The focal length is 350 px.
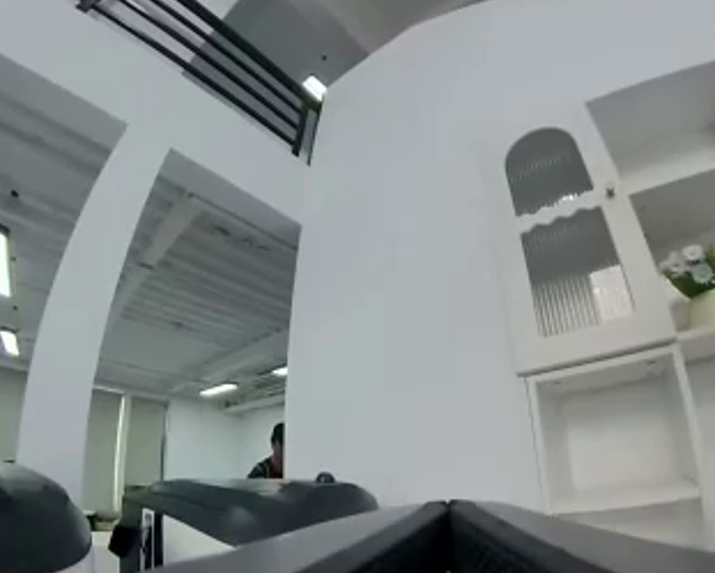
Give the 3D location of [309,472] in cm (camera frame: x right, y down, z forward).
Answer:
(-21.7, 72.2, 127.4)

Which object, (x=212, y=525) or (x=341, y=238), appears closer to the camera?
(x=212, y=525)

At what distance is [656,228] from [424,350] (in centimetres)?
75.1

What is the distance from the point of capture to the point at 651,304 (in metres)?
0.450

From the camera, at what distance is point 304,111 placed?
271.2cm

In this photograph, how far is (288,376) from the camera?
158.4 cm

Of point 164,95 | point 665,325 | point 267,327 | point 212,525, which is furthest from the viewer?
point 267,327

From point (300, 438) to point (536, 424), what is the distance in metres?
1.089

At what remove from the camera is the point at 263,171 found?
1.930 m

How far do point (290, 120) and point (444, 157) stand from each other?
1635mm

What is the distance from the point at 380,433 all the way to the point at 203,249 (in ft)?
7.026

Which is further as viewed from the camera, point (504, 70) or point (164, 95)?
point (164, 95)

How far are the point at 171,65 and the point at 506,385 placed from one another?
2426 mm

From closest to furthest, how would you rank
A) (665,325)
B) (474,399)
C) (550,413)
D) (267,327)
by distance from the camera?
1. (665,325)
2. (550,413)
3. (474,399)
4. (267,327)

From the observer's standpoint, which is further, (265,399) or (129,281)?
(265,399)

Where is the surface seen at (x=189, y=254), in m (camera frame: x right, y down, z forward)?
(-1.300, -0.263, 2.713)

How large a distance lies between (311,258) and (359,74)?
1.618 meters

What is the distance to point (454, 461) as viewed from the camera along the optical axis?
855 millimetres

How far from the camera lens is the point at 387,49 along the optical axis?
2.406 m

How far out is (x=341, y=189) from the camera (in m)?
1.862

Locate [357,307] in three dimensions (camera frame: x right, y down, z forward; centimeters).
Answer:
(-0.2, 8.1, 139.5)

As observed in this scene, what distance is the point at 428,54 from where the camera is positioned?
1.929m

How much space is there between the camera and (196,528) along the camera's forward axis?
55.2 centimetres
